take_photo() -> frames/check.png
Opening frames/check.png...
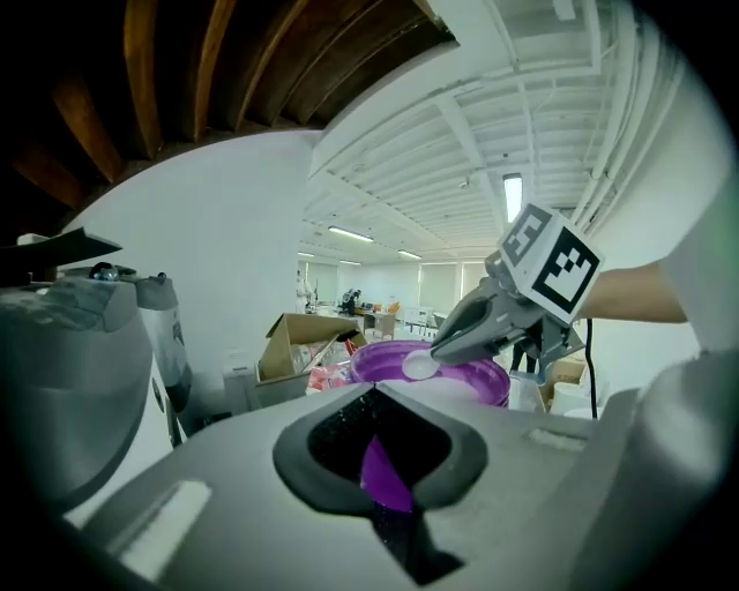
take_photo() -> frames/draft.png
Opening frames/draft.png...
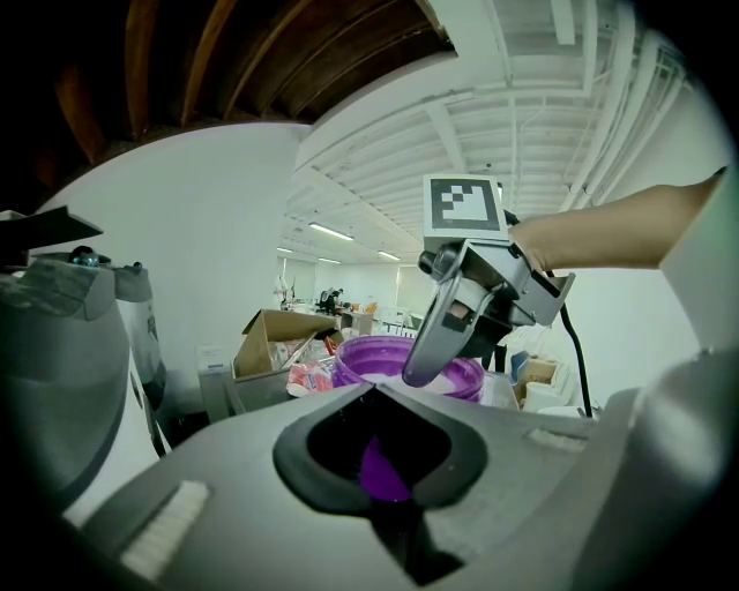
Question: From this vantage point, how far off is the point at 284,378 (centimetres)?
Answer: 38.0

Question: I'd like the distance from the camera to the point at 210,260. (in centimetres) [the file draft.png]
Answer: 83.6

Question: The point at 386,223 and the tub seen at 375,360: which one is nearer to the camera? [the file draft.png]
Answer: tub seen at 375,360

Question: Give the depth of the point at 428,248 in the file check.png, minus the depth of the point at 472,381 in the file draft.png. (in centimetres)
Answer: 456.6

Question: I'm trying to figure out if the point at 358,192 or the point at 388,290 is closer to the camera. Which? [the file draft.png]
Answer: point at 358,192

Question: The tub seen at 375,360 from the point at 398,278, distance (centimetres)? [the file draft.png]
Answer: 493.2

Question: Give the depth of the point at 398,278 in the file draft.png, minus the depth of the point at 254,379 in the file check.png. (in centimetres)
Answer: 438.0

